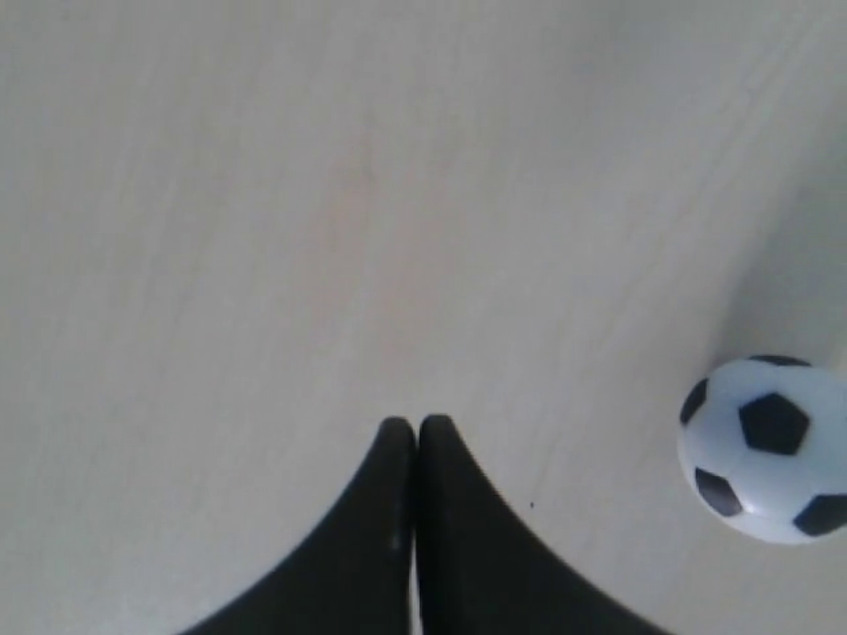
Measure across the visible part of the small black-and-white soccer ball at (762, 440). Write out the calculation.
Actual size ≈ 3.3 cm
Opposite edges: (762, 356), (762, 539)
Apparent size = 539 − 356 = 183 px
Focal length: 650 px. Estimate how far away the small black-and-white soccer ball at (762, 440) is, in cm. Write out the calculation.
Depth = focal length × actual size / apparent size = 650 × 3.3 / 183 = 11.7 cm
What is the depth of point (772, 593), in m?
0.16
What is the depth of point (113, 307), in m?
0.14
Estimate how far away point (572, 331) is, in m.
0.14
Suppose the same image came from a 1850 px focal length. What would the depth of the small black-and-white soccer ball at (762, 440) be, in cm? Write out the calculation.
Depth = focal length × actual size / apparent size = 1850 × 3.3 / 183 = 33.4 cm
